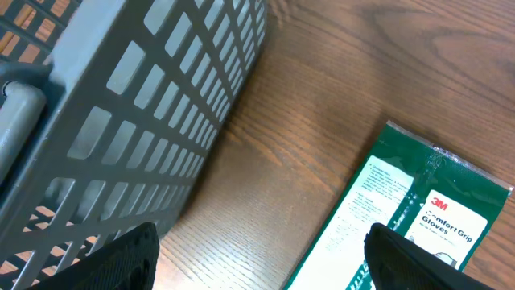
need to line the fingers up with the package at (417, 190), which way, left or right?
right

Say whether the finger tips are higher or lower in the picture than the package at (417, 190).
lower

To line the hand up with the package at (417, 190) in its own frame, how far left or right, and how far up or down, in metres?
0.170 m to the right and 0.094 m down

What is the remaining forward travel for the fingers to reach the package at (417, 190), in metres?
0.159 m

